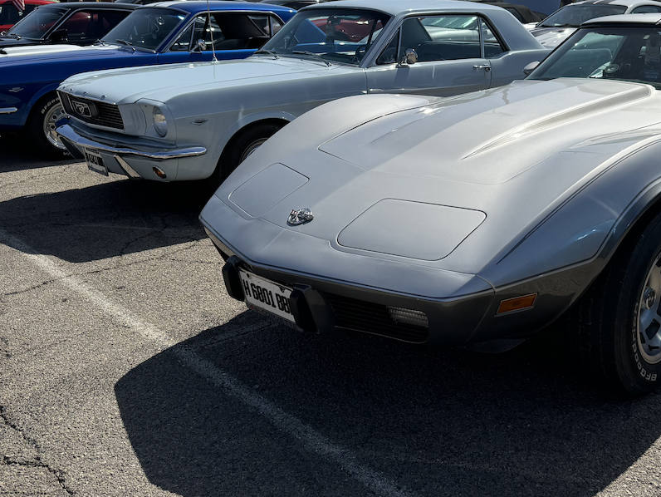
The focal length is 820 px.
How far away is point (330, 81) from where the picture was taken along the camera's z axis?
611 cm

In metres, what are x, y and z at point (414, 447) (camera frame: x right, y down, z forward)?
(0.30, 0.70, 2.94)

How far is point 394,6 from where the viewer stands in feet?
21.6

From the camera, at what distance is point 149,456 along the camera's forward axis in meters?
2.96

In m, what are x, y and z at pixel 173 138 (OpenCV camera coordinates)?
(-1.05, -0.74, 5.58)

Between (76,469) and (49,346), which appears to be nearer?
(76,469)

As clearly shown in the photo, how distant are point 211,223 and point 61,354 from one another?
0.95m

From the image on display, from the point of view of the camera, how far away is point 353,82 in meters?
6.20

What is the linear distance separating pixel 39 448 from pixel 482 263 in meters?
1.69

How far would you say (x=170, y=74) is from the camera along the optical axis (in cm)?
628

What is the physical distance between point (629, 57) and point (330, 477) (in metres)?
2.76

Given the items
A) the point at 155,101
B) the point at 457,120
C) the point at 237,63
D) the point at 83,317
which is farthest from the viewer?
the point at 237,63

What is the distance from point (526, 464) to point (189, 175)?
11.5 ft

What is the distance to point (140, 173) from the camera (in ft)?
18.8

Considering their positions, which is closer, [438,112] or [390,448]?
[390,448]

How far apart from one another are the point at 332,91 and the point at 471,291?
3.78m

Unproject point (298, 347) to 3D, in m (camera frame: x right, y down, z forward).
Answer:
(-0.14, 0.44, 3.76)

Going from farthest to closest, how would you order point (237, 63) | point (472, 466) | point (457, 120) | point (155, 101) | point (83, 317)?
1. point (237, 63)
2. point (155, 101)
3. point (83, 317)
4. point (457, 120)
5. point (472, 466)

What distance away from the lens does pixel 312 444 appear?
298 centimetres

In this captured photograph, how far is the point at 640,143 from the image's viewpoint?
10.1 feet

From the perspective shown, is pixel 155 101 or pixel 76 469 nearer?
pixel 76 469

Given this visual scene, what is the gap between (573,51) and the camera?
445cm

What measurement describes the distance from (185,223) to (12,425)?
2.82 metres
